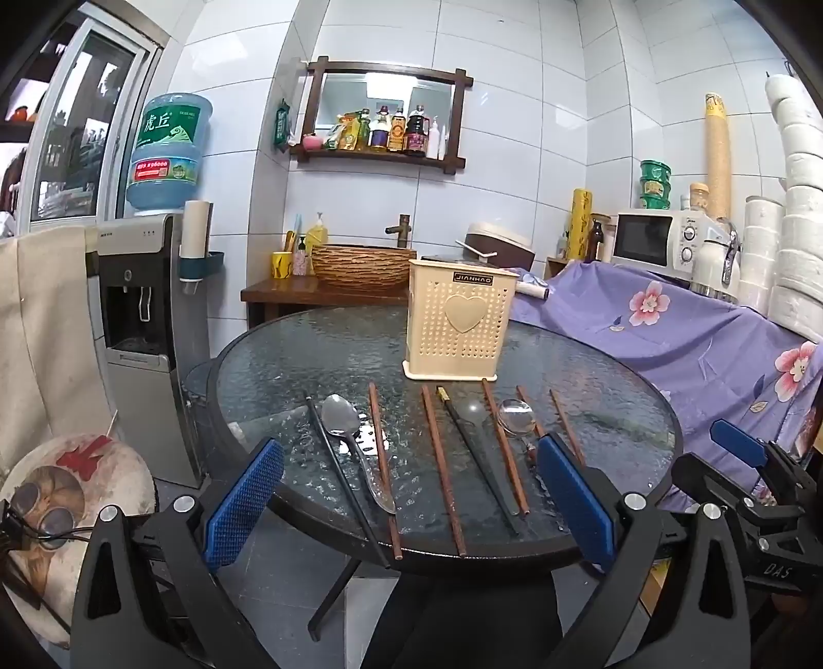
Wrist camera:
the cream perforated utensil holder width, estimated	13.7 cm
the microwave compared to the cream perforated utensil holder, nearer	The cream perforated utensil holder
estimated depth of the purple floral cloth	69.8 cm
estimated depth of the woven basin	97.6 cm
